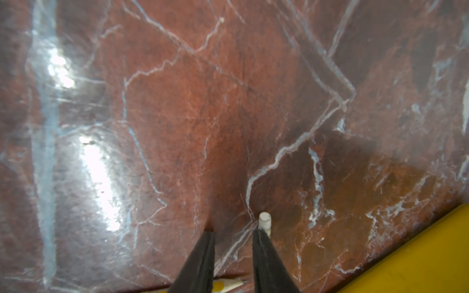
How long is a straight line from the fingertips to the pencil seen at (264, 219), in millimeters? About 21 mm
